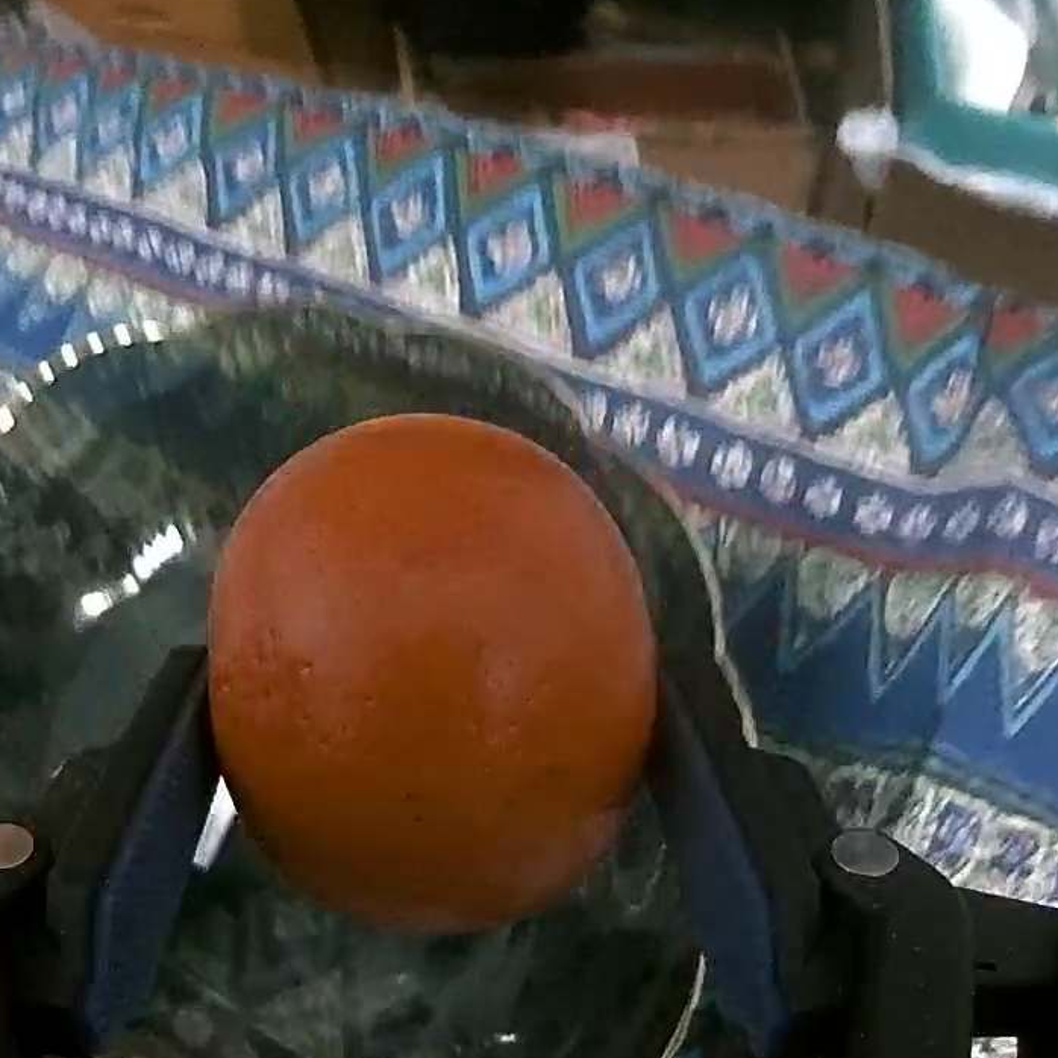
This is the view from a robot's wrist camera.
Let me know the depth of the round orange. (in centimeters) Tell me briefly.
Approximately 9.1 cm.
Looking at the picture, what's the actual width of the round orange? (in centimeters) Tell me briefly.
Around 5.1 cm, I'd say.
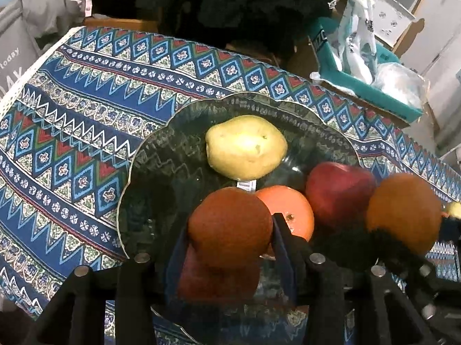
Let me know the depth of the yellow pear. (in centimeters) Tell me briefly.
Approximately 17.9 cm.
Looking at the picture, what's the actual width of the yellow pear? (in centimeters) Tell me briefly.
Around 7.5 cm, I'd say.
